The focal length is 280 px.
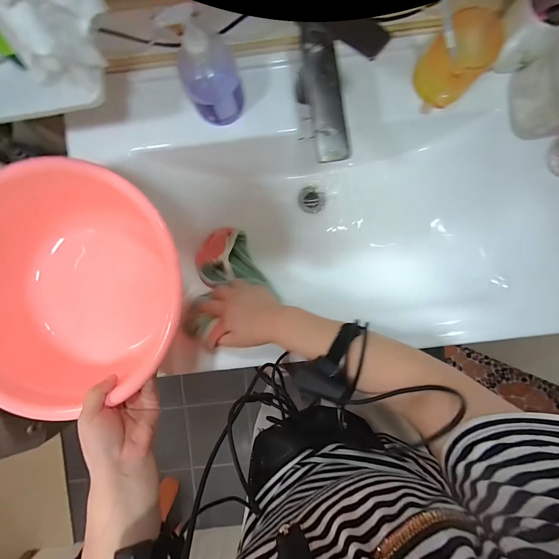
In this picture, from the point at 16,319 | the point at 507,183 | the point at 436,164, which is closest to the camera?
the point at 16,319

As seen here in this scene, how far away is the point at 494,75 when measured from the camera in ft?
1.471

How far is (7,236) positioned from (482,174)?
77.0 centimetres

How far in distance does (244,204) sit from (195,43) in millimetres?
264

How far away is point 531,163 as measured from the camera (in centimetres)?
46.2

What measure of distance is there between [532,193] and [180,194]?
615mm

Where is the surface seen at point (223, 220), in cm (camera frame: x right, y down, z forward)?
(-11.2, -11.9, 57.0)

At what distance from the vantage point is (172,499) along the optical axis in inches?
52.14

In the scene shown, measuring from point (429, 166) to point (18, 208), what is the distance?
2.247ft

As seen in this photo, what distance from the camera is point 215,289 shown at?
1.616 feet

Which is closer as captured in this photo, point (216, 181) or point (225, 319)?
point (225, 319)

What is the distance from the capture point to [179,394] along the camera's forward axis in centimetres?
137.9

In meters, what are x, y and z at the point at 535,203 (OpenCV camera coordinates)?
(0.436, -0.130, 0.468)

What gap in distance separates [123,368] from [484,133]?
724 mm

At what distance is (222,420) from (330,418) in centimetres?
113.6

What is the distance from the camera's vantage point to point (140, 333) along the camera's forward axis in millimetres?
464

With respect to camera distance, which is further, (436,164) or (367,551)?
(436,164)

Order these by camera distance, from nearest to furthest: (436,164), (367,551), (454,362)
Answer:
(367,551)
(436,164)
(454,362)

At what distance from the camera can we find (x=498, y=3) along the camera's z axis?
0.380 m

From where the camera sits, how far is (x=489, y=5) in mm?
385

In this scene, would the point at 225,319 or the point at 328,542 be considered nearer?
the point at 328,542

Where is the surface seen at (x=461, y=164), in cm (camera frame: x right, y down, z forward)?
(34.8, -22.1, 53.1)

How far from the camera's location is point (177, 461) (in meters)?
1.362
